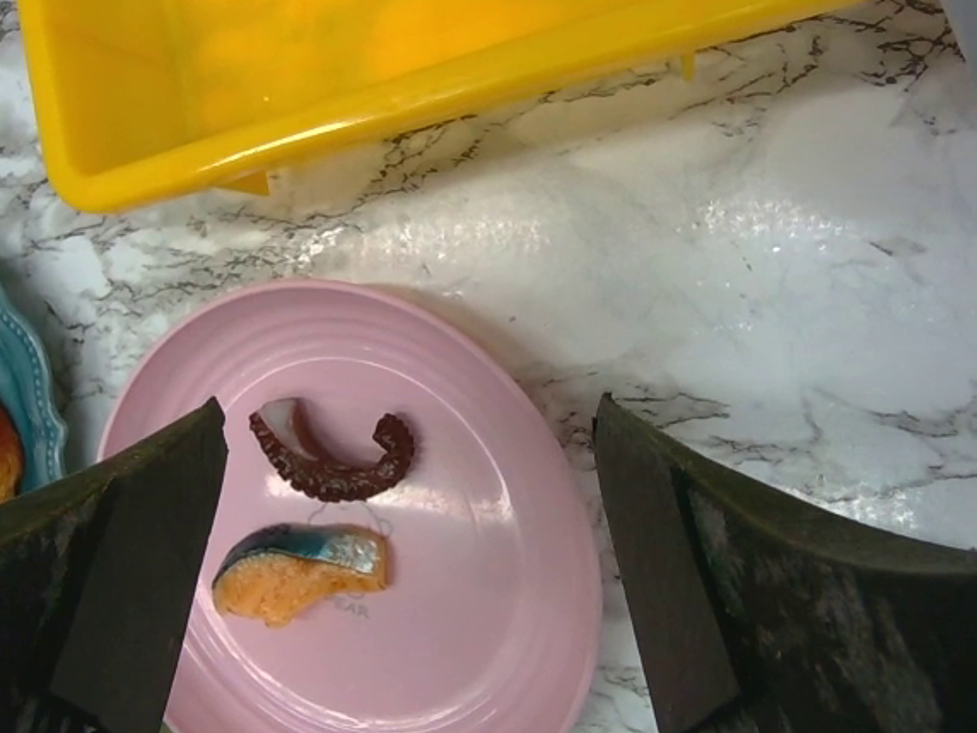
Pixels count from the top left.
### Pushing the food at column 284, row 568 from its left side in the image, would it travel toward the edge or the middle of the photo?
The middle.

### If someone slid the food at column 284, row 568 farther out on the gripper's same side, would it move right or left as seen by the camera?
Left.

